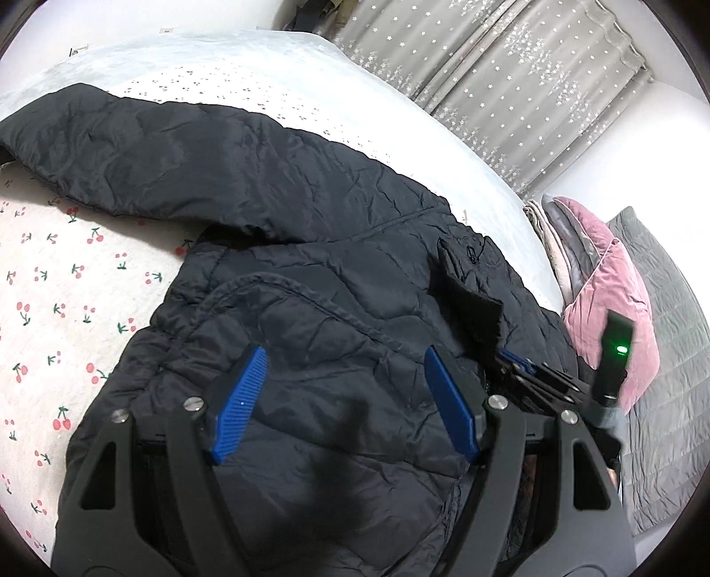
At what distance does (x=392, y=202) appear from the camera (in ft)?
1.046

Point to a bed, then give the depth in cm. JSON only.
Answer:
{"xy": [275, 66], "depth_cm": 49.5}

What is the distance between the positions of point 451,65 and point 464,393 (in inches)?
100.35

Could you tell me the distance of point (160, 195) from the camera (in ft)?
0.503

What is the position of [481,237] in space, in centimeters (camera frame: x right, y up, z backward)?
(23.5, 7.6, -42.3)

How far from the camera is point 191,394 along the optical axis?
0.107 metres

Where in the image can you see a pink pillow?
(617, 301)

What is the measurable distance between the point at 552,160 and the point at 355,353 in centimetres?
288.7

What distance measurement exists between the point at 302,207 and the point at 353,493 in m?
0.207

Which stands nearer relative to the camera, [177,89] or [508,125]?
[177,89]

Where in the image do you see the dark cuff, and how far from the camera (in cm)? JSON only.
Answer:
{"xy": [470, 306], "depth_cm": 23.9}

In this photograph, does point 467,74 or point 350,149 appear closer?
point 350,149

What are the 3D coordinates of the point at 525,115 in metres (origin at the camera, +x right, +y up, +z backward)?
(1.617, 1.484, -1.705)

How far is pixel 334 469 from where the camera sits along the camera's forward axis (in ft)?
0.402

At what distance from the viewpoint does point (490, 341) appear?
219mm

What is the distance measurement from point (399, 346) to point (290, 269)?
9.0cm

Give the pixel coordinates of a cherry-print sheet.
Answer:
(66,289)

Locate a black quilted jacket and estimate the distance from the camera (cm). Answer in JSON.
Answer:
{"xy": [310, 310], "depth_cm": 16.1}

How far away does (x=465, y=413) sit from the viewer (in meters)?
0.067

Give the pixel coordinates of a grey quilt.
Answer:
(675, 354)

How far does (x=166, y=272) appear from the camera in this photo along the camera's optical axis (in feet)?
0.523

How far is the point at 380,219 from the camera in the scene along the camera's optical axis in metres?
0.281

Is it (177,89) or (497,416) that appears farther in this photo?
(177,89)
